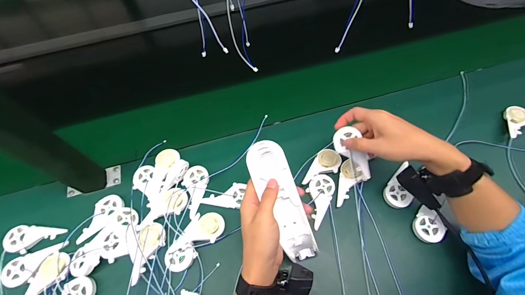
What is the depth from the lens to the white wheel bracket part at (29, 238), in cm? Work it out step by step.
Opposite edges: (2, 246), (67, 230)
Actual size across the view ≈ 11.7 cm
Size in the image = √((67 − 2)² + (246 − 230)²) = 67 px
Focal length ≈ 260 px
Depth = focal length × actual size ÷ size in the image = 260 × 11.7 ÷ 67 = 45.4 cm
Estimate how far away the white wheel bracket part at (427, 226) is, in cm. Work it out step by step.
Opposite edges: (414, 218), (445, 235)
Actual size across the view ≈ 5.7 cm
Size in the image = √((445 − 414)² + (235 − 218)²) = 35 px
Depth = focal length × actual size ÷ size in the image = 260 × 5.7 ÷ 35 = 42.3 cm
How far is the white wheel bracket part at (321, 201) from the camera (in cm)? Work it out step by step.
Opposite edges: (334, 183), (313, 227)
Actual size across the view ≈ 8.6 cm
Size in the image = √((334 − 313)² + (227 − 183)²) = 49 px
Depth = focal length × actual size ÷ size in the image = 260 × 8.6 ÷ 49 = 45.6 cm
